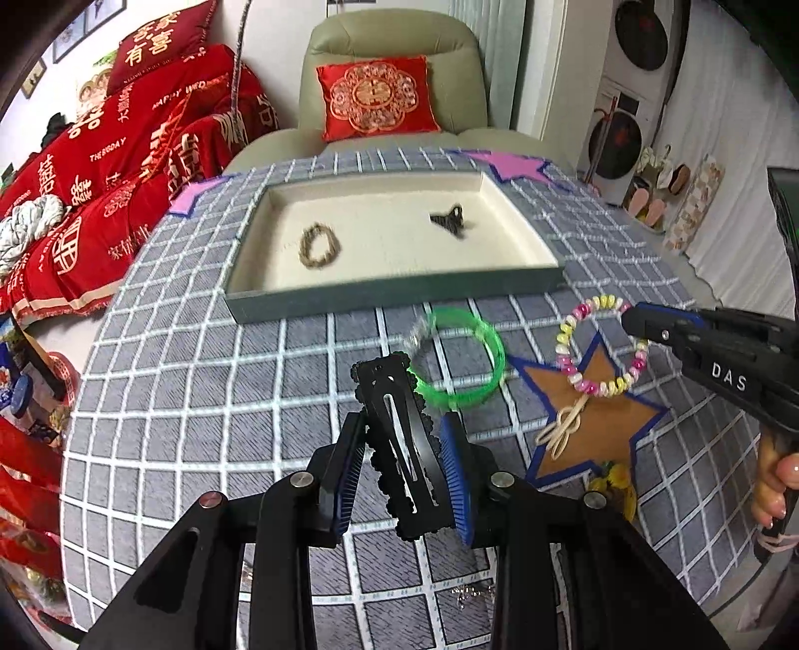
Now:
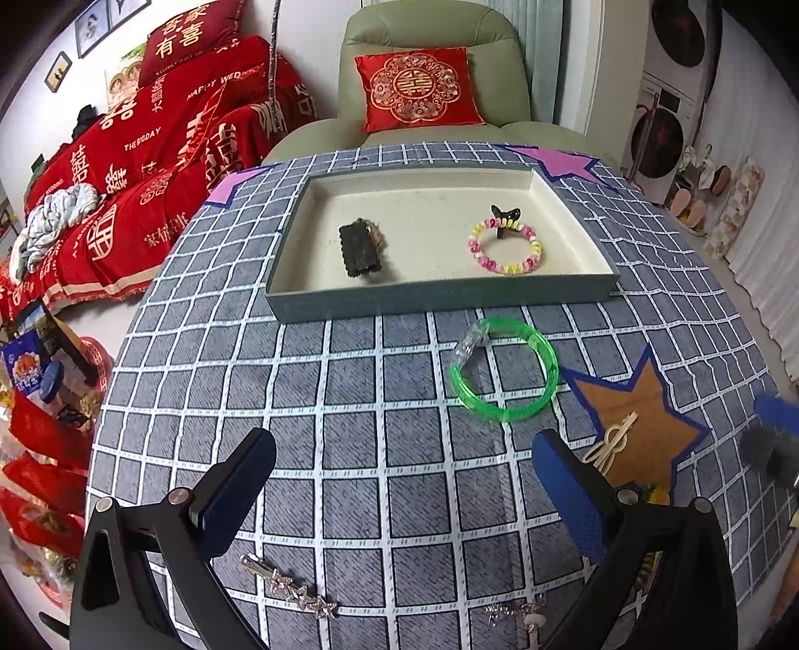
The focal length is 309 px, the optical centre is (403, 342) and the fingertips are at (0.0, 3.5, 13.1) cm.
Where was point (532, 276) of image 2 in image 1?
[476, 270]
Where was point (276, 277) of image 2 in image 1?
[235, 281]
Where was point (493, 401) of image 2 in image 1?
[441, 388]
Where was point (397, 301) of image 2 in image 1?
[348, 299]
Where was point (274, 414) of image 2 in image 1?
[234, 411]
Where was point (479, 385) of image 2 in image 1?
[428, 375]
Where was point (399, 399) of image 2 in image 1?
[351, 390]
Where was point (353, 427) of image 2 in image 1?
[309, 419]
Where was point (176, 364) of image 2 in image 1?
[140, 368]
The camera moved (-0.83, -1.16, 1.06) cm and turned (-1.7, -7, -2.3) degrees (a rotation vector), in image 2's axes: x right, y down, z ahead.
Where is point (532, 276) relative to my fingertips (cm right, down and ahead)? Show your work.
Same point in image 1: (476, 270)
Lens distortion: too large to triangulate
Depth ≈ 21.1 cm
Right of the camera ≈ 9.6 cm
Down from the camera ≈ -4.8 cm
From the fingertips = (right, down, depth) - fingertips = (9.6, -4.8, 21.1) - (0.0, 3.5, 13.1) = (9.6, -8.3, 8.0) cm
Between the fingers? no
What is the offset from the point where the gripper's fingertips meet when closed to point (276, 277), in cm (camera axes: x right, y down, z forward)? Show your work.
Same point in image 1: (235, 281)
Lens distortion: too large to triangulate
Depth ≈ 23.3 cm
Right of the camera ≈ -10.3 cm
Down from the camera ≈ -5.2 cm
From the fingertips = (right, down, depth) - fingertips = (-10.3, -5.2, 23.3) - (0.0, 3.5, 13.1) = (-10.3, -8.7, 10.2) cm
Between the fingers? no
